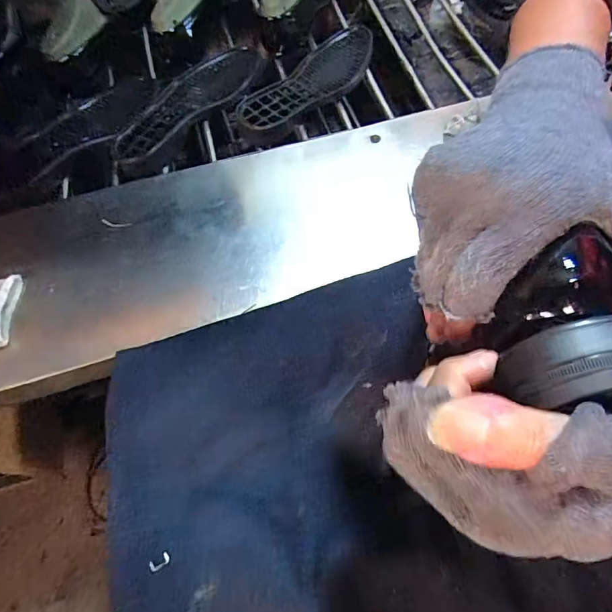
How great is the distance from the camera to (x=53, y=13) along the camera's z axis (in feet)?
2.33

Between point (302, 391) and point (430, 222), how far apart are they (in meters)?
0.23

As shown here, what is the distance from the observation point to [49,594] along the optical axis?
3.380 ft

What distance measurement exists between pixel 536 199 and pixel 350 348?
0.25m

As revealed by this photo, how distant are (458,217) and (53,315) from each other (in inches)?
21.43

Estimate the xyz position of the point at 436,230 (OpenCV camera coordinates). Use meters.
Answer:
(0.068, -0.040, 0.217)

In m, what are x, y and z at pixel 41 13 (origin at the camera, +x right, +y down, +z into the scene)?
(-0.426, -0.477, 0.711)

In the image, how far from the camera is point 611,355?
0.16 meters

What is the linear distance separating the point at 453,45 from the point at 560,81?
0.68 metres

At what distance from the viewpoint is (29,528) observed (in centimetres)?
104.9

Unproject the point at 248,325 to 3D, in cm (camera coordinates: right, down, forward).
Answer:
(-5.4, 1.8, 42.6)

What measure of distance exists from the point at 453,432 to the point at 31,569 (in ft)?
3.97

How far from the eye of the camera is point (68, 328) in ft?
1.95

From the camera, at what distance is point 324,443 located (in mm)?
389

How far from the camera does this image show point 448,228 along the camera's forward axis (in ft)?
0.68

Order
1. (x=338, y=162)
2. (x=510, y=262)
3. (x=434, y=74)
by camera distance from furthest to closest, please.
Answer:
(x=434, y=74)
(x=338, y=162)
(x=510, y=262)

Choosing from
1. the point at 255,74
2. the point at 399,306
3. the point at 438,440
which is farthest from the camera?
the point at 255,74

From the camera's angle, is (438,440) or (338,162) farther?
(338,162)

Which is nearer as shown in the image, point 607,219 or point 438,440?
point 438,440

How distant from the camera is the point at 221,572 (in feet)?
1.13

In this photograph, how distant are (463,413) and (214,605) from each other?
0.28 m

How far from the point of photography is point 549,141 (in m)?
0.19

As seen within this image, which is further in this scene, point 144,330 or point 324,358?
point 144,330
